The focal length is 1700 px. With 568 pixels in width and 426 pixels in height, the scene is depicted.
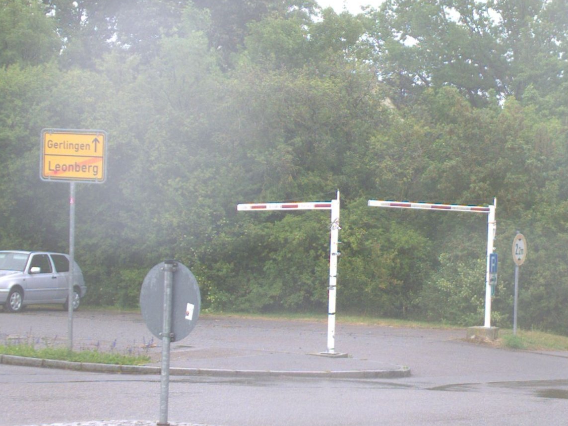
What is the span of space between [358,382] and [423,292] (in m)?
20.2

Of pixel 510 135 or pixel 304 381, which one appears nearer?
pixel 304 381

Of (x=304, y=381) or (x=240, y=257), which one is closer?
(x=304, y=381)

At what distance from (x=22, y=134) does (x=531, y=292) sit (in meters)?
13.2

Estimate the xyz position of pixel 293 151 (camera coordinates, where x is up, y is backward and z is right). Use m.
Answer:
(1.48, -41.44, 0.23)

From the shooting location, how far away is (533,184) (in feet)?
131

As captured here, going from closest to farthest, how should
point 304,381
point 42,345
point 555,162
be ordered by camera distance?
point 304,381 < point 42,345 < point 555,162

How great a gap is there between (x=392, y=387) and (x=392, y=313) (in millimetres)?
18014

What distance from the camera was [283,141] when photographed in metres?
42.1

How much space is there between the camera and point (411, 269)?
136ft

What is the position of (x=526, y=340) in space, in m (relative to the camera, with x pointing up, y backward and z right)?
(-2.38, -31.75, 4.55)

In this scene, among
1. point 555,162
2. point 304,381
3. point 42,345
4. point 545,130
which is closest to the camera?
point 304,381

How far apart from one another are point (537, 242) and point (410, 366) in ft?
28.7

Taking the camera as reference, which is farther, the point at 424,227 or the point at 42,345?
the point at 424,227

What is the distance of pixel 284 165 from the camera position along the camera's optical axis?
138 feet

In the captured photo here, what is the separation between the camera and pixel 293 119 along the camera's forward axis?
42.0 meters

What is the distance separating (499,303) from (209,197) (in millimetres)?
7811

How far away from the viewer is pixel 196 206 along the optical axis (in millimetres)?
41337

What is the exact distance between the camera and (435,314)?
38.8 metres

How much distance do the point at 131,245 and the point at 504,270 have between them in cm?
1313

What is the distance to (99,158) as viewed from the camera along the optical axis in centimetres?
2216

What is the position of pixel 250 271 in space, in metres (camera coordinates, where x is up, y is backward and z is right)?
(-1.42, -41.55, -0.81)

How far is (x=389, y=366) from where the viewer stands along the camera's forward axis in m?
23.5
